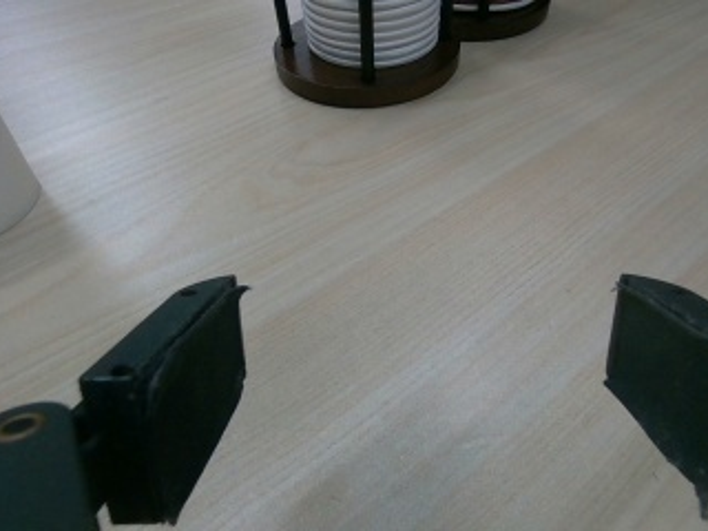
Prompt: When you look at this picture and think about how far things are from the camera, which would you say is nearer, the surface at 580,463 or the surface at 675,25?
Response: The surface at 580,463.

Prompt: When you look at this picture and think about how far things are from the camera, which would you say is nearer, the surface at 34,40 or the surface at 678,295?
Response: The surface at 678,295.

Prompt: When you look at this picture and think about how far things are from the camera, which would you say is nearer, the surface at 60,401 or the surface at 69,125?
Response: The surface at 60,401.

